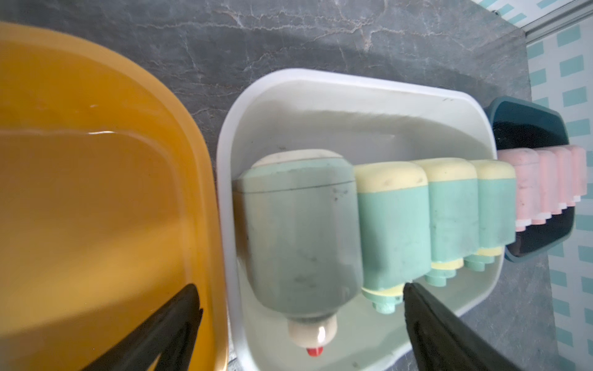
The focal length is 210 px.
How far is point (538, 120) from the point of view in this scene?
0.282 metres

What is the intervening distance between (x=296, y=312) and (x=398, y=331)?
0.329 ft

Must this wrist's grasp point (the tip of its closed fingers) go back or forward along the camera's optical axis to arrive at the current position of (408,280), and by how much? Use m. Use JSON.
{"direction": "forward", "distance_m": 0.023}

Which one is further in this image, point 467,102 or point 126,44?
point 467,102

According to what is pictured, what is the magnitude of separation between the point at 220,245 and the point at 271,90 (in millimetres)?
74

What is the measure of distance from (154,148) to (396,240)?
15.4 centimetres

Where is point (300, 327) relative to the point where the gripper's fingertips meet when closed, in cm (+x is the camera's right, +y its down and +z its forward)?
(0.1, 1.7, 0.5)

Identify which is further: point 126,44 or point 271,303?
point 126,44

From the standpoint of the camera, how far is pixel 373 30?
0.232 meters

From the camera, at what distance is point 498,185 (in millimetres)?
162

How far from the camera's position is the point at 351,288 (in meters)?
0.090

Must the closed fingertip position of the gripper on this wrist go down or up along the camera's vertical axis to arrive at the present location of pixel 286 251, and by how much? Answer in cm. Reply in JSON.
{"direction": "up", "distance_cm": 2.4}

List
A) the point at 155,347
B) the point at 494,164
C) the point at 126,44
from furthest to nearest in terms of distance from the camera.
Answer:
the point at 494,164
the point at 126,44
the point at 155,347

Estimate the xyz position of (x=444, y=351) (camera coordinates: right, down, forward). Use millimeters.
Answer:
(45, 50, 64)

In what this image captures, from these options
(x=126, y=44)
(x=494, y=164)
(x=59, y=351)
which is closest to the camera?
(x=59, y=351)

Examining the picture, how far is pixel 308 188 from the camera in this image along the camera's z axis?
0.271ft

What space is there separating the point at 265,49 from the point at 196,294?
17.2 cm

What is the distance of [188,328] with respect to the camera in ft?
0.296

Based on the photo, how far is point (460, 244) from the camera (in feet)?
0.461

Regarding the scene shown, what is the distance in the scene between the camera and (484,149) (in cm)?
20.0

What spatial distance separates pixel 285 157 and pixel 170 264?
0.107 metres

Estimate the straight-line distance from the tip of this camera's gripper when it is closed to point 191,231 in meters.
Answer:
0.084

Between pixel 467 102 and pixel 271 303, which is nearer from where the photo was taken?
pixel 271 303

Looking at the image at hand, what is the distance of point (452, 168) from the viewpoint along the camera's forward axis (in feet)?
0.458

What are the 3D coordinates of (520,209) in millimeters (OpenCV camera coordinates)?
(214, 27, 199)

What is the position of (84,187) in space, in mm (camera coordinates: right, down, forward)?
(-121, 4, 117)
